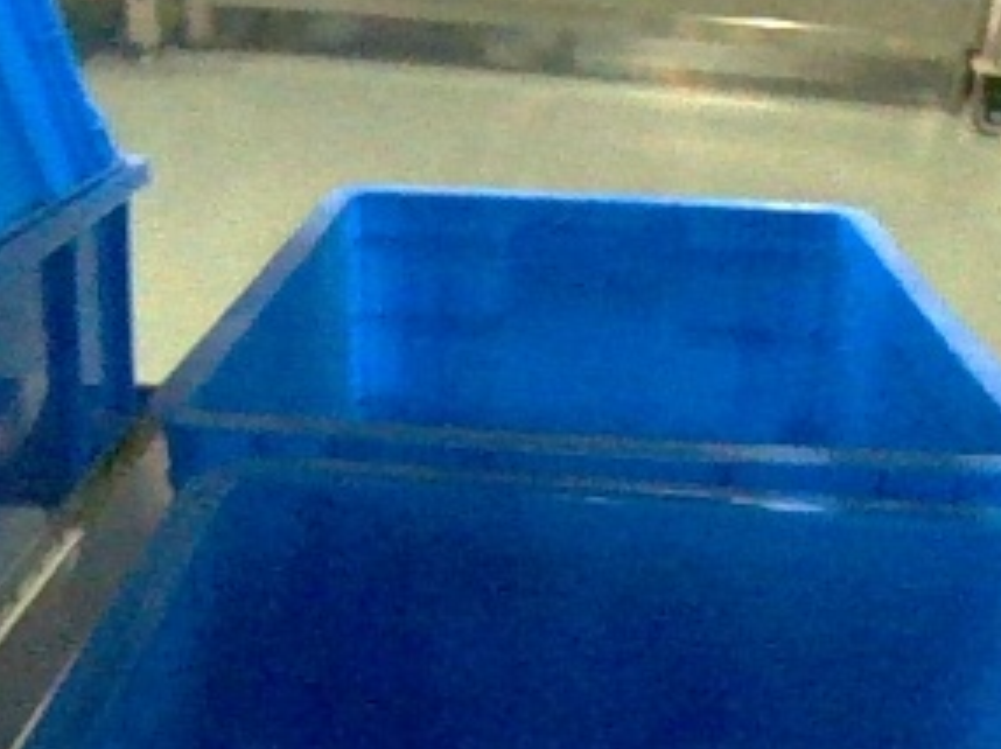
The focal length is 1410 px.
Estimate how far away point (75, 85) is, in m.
0.788
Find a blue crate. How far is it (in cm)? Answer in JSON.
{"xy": [677, 341], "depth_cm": 87.8}
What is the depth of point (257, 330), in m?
0.614
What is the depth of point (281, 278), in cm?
67.5
